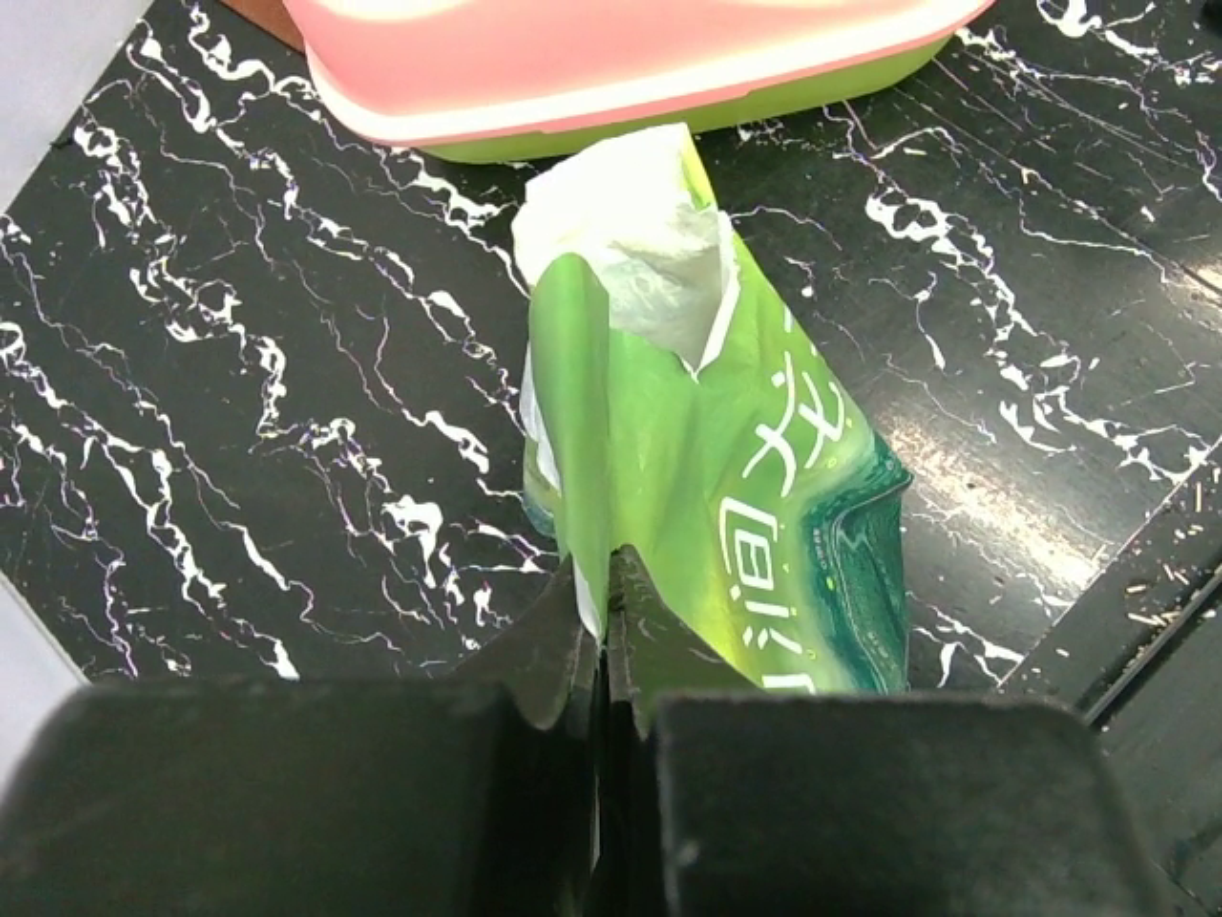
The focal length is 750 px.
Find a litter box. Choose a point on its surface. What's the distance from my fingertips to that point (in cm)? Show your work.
Where the fingertips would meet: pixel (604, 562), depth ≈ 14.9 cm
Litter box: pixel (472, 81), depth ≈ 34.4 cm
Ahead = object depth - fingertip depth = 34.4 - 14.9 = 19.5 cm
Right of the fingertips ≈ -6.4 cm
Down from the fingertips ≈ -19.8 cm
Total distance = √(ahead² + right² + down²) = √(19.5² + (-6.4)² + (-19.8)²) = 28.5 cm
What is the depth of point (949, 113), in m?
0.386
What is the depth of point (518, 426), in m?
0.429
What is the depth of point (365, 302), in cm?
46.2
